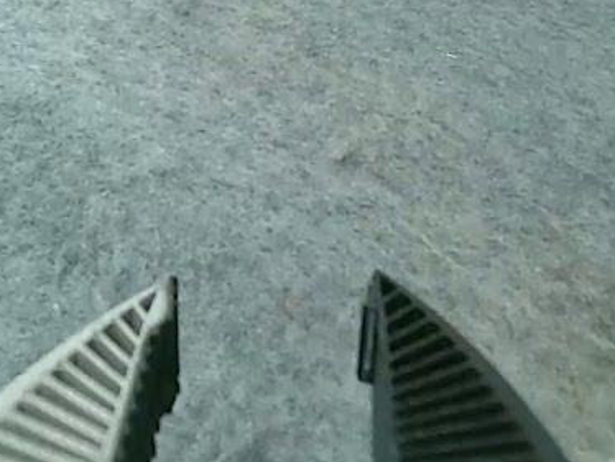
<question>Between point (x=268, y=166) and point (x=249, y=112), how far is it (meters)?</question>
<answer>0.024 meters</answer>
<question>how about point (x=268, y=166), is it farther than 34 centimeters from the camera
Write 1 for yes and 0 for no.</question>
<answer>0</answer>
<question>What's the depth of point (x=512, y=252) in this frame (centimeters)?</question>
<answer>25.3 centimeters</answer>
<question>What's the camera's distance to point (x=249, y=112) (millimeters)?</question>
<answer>259 millimeters</answer>
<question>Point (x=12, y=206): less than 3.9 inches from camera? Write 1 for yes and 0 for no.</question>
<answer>0</answer>
